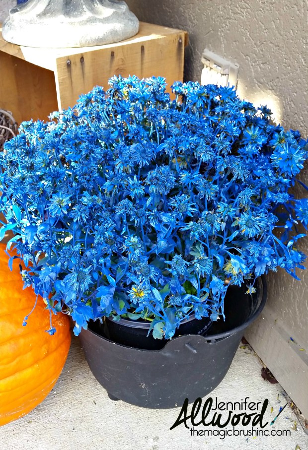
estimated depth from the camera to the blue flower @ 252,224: 104.1 cm
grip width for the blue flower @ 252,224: 5.4 cm
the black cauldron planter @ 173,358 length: 35.1 cm
